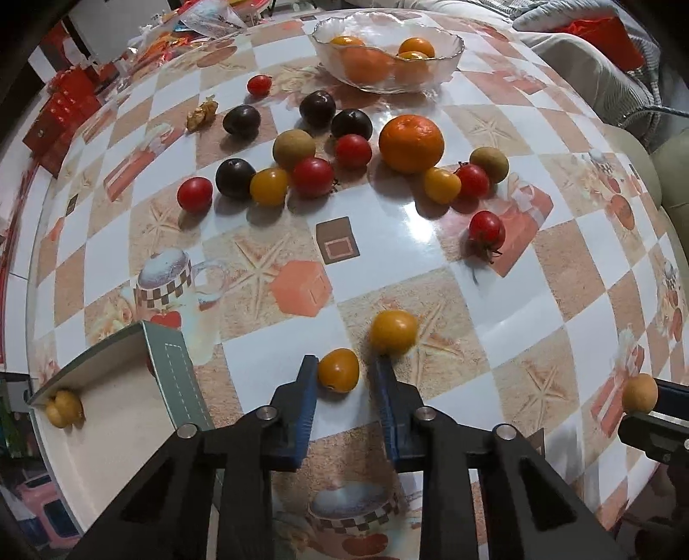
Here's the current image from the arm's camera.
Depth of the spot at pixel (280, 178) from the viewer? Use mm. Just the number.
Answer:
134
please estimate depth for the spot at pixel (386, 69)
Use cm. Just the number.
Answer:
13.1
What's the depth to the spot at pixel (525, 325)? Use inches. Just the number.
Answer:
5.2
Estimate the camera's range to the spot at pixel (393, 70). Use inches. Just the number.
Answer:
5.1
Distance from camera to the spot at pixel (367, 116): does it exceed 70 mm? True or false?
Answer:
true
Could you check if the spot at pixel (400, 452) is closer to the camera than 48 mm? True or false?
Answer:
false
